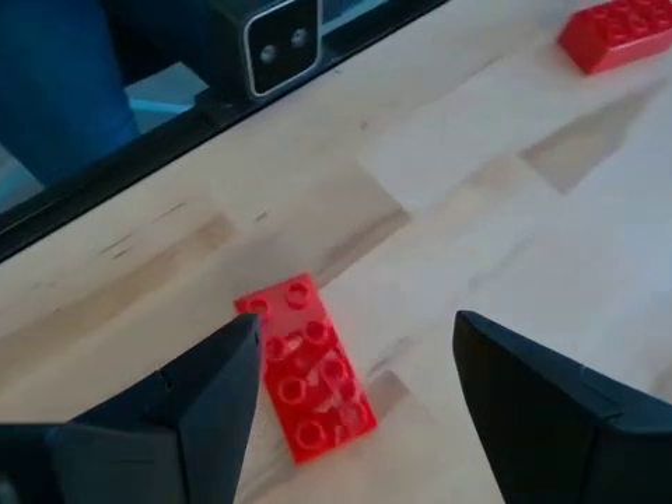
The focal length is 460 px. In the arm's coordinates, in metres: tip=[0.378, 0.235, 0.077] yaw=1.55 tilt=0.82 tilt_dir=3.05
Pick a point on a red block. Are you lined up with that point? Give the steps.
Red block: pixel (325, 413)
Spot straight below the gripper: (336, 379)
Gap right in the picture: about -0.004 m
Gap up in the picture: about -0.011 m
Picture right, in the arm's axes = (cos(yaw), sin(yaw)) = (cos(1.55), sin(1.55)) = (0.021, 1.000)
Picture up, in the arm's axes = (-sin(yaw), cos(yaw)) = (-1.000, 0.021)
Move = gap right * picture right + gap up * picture up = -0.004 * (0.021, 1.000) + (-0.011) * (-1.000, 0.021) = (0.011, -0.004) m
New position = tip + move = (0.378, 0.235) + (0.011, -0.004) = (0.389, 0.231) m
Distance to move = sqrt(0.011^2 + (-0.004)^2) = 0.012 m
Lined up (within 0.02 m)? 0.012 < 0.02, so yes
